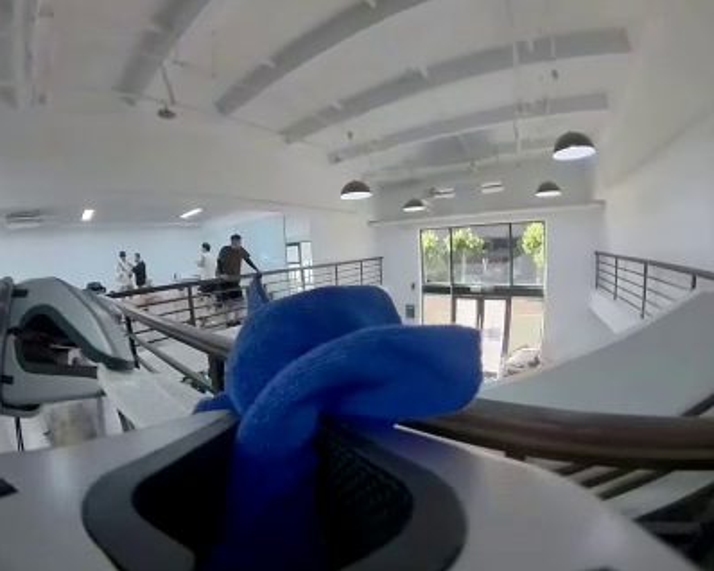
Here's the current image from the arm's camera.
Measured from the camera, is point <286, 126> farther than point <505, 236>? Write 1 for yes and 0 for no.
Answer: 0
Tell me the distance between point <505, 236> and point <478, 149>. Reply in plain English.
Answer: A string stretched from point <505, 236> to point <478, 149> would measure 2.37 m.
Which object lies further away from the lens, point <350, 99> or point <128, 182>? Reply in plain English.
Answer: Comparing point <128, 182> and point <350, 99>, the more distant object is point <350, 99>.
